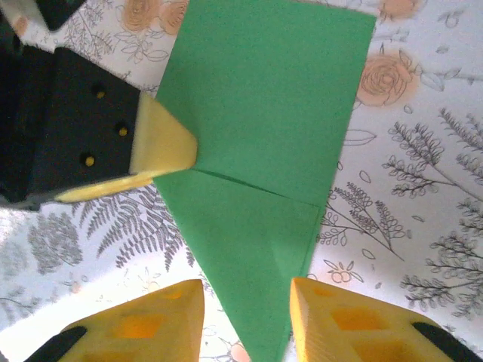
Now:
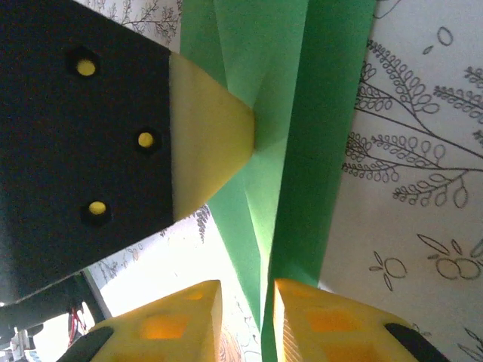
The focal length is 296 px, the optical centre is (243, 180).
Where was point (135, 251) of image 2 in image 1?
[76, 284]
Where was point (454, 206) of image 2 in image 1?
[341, 245]
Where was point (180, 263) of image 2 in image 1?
[137, 291]
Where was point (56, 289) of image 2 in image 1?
out of view
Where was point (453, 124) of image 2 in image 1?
[342, 206]
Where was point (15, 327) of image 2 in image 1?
out of view
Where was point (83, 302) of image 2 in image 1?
out of view
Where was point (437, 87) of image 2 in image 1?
[335, 188]
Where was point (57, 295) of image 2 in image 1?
out of view
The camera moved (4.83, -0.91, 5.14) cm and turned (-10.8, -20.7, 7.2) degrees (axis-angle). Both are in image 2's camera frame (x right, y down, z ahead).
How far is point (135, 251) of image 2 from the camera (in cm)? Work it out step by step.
Match in image 1: (76, 284)
Lens distortion: small
Corrected for the turn = (76, 284) rotated by (10.8, 20.7, -7.2) degrees = (210, 227)
Disparity in x = 210 − 135 = 75 px
Pixels from centre = 210 − 243 = -33 px
Depth = (focal length × move right − pixels from centre × move ahead) / disparity = (296 × 4.83 − (-33) × 5.14) / 75 = (1429.68 − (-169.62)) / 75 = 1599.3 / 75 = 21.3 cm
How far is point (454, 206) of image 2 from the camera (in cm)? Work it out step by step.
Match in image 1: (341, 245)
Lens distortion: small
Corrected for the turn = (341, 245) rotated by (10.8, 20.7, -7.2) degrees = (485, 173)
Disparity in y = 173 − 206 = -33 px
Pixels from centre = 173 − 180 = -7 px
Depth = (focal length × move down − pixels from centre × move ahead) / disparity = (296 × (-0.91) − (-7) × 5.14) / (-33) = (-269.36 − (-35.98)) / (-33) = -233.38 / (-33) = 7.1 cm
